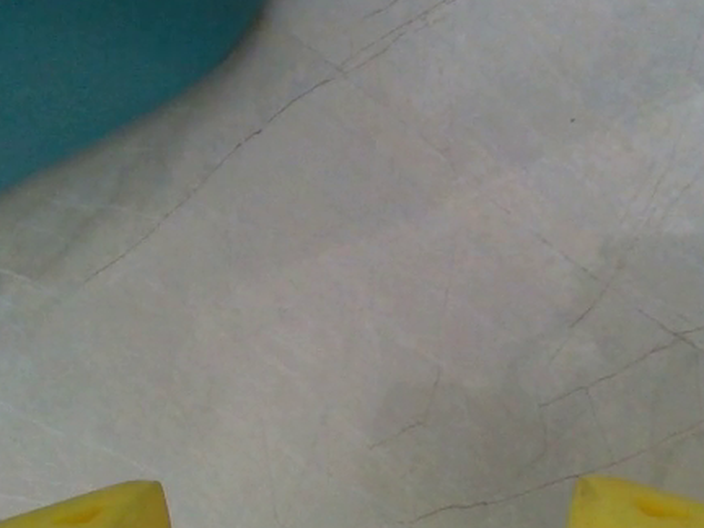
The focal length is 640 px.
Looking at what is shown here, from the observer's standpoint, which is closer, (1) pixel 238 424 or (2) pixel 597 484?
(2) pixel 597 484

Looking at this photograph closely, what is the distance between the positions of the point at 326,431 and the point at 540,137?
2.81 inches

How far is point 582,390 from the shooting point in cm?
11.2

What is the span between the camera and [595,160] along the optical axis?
0.11 metres

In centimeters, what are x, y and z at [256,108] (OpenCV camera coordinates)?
(-2.1, -3.5, 14.2)

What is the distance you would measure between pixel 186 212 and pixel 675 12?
0.11 m

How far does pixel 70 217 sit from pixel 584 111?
0.12 metres

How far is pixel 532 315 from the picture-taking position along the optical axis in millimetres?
116

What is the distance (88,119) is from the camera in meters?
0.14

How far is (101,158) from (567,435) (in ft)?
0.41

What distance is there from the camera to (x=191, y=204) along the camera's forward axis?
5.84 inches

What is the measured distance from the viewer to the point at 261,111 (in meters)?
0.14

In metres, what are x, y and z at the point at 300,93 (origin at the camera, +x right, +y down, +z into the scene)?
(-0.011, -0.037, 0.138)

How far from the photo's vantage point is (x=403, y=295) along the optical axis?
0.415ft

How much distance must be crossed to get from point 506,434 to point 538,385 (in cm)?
1.1

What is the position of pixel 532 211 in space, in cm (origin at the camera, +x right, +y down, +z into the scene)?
(3.3, -1.0, 11.7)

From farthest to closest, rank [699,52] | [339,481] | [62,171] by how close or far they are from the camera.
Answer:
[62,171] > [339,481] > [699,52]

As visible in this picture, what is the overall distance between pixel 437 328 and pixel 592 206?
0.118 feet

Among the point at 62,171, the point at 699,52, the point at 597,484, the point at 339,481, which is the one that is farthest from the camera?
the point at 62,171

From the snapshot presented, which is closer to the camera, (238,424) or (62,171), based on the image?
(238,424)

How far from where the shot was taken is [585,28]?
11.5 cm

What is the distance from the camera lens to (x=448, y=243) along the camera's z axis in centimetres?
12.3

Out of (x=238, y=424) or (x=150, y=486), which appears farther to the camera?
(x=238, y=424)
